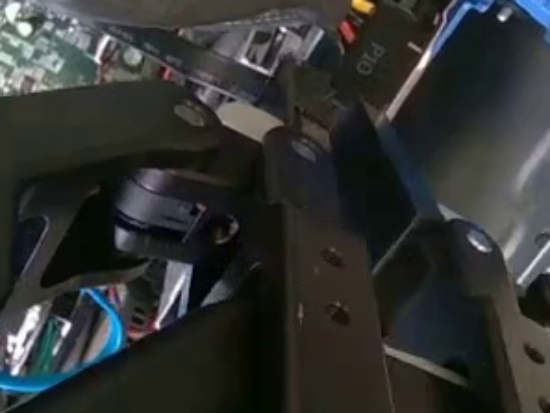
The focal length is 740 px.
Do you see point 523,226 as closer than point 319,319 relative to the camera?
No

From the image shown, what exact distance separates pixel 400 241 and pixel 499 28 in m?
0.150

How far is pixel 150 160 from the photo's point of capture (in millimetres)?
99

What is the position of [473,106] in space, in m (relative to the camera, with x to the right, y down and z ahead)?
(0.065, -0.033, 0.235)

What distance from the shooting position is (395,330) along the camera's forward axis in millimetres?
112

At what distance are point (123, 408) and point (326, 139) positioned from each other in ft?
0.227

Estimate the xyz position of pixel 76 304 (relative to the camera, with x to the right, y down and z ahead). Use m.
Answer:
(-0.080, 0.039, 0.303)

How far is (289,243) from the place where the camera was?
9.1cm

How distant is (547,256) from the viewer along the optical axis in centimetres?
16.5

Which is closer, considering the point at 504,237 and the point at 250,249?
the point at 250,249

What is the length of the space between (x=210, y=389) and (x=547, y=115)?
15.0 centimetres

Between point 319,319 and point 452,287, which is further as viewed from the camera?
point 452,287

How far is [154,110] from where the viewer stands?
107 mm

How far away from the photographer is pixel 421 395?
0.087 metres

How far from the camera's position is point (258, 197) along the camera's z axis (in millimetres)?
106

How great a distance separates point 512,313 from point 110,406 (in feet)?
0.179

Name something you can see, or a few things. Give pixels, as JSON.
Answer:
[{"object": "black flat disk wire", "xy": [176, 8]}]

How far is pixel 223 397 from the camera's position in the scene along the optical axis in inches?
3.01
